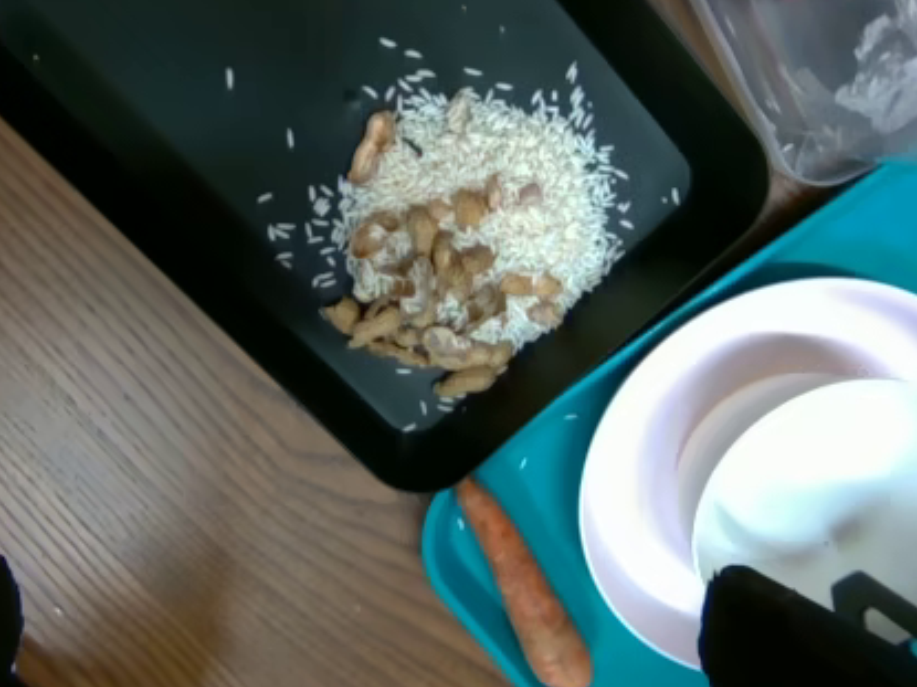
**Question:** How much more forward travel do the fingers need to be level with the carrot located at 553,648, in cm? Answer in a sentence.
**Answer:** Along the tool axis, the carrot located at 553,648 sits beyond the tool tip by 15.2cm.

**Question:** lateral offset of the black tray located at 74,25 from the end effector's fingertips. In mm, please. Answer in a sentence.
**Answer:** The lateral shift required before the jaws line up with the black tray located at 74,25 is 110mm left.

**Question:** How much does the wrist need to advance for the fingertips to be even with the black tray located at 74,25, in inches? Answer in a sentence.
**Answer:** Looking down the gripper's axis, the fingertips are behind the black tray located at 74,25 by 8.9in.

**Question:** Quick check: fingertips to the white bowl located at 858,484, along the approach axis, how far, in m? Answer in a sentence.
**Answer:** The forward distance from the fingertips along the gripper's pointing direction to the white bowl located at 858,484 is 0.190m.

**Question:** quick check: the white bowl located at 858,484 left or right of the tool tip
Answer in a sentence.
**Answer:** To center on the white bowl located at 858,484, the arm must translate right.

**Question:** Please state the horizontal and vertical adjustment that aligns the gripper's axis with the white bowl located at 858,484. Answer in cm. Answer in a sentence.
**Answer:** Aligning the claw with the white bowl located at 858,484 in the gripper's own frame takes 22.5cm right and 12.9cm down.

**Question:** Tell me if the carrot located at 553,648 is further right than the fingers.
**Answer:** Yes.

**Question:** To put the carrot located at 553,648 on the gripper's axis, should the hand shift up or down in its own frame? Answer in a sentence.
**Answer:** In the end effector's frame, the vertical direction toward the carrot located at 553,648 is down.

